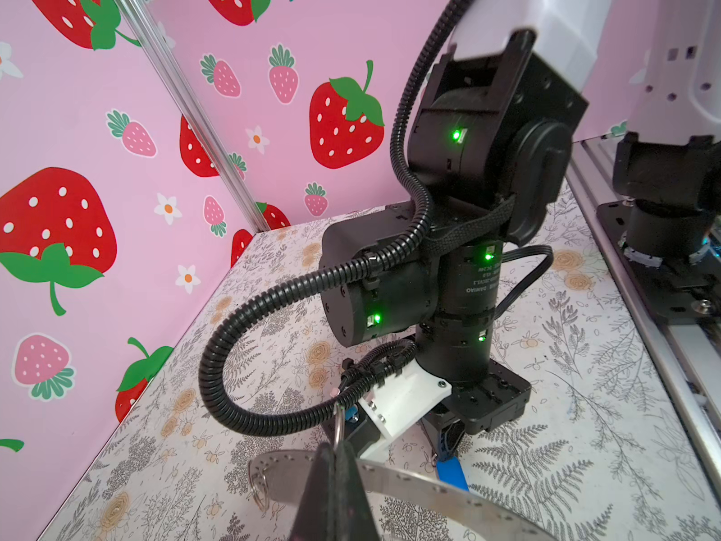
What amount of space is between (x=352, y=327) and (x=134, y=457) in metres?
0.472

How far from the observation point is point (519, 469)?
0.273 metres

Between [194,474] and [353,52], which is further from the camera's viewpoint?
[353,52]

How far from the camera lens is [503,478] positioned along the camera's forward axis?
271 millimetres

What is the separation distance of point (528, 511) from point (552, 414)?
8.4 centimetres

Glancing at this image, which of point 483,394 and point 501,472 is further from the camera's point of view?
point 501,472

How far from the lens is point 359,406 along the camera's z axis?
0.700 ft

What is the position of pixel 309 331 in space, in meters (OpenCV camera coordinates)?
(-0.086, 0.094, 0.484)

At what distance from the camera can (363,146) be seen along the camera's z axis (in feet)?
2.255

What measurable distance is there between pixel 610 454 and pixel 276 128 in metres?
0.752

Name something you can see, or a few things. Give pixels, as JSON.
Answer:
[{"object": "keyring", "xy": [412, 483]}]

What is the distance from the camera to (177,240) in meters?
0.648

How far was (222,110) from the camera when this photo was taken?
70.3cm

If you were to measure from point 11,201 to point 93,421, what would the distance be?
13.55 inches

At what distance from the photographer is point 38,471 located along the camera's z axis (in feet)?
1.280

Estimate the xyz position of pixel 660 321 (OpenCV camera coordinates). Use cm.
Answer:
(29.9, 4.9, 32.8)

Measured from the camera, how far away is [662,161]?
0.300 metres

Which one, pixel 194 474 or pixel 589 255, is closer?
pixel 194 474
